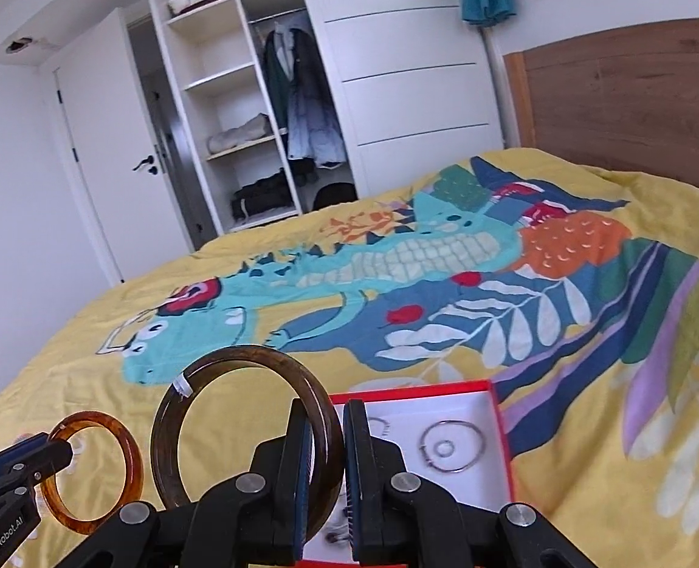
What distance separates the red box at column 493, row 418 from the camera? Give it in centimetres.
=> About 35.7 cm
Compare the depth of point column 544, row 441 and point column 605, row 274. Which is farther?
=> Point column 605, row 274
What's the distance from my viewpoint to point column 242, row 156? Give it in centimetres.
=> About 196.1 cm
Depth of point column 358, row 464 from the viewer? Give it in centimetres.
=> About 8.1 cm
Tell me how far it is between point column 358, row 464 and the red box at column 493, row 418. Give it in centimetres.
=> About 32.9 cm
